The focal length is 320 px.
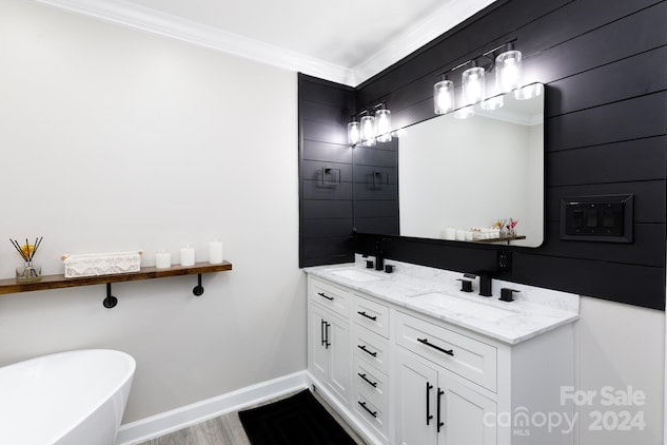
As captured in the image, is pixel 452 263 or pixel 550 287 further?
pixel 452 263

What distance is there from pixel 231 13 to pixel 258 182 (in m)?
1.10

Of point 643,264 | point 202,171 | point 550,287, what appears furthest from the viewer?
point 202,171

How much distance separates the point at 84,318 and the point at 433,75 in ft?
8.69

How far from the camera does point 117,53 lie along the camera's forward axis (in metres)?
1.95

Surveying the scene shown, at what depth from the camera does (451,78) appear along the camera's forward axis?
6.67 feet

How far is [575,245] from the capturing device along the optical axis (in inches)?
57.3

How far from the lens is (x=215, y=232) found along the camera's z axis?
7.41 ft

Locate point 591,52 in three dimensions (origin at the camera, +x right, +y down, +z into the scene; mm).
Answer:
(1117, -737, 1394)

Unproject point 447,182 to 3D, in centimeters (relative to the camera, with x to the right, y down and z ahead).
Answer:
(74, -26, 209)

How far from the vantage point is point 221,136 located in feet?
7.48

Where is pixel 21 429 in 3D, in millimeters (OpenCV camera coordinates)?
(-1474, 978, 1503)

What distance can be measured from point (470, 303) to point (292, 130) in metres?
1.80

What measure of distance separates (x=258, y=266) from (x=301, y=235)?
1.39 ft

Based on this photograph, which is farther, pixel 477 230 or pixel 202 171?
pixel 202 171

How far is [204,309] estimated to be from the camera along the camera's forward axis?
2232 mm

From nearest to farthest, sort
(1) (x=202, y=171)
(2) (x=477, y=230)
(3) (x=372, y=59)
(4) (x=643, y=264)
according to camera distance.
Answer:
(4) (x=643, y=264) < (2) (x=477, y=230) < (1) (x=202, y=171) < (3) (x=372, y=59)

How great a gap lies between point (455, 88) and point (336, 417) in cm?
232

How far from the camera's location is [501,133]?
178 centimetres

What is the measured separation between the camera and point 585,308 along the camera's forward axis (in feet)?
4.67

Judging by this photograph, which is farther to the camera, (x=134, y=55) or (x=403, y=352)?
(x=134, y=55)

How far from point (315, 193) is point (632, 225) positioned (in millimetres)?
1949

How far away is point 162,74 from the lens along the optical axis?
6.83 feet
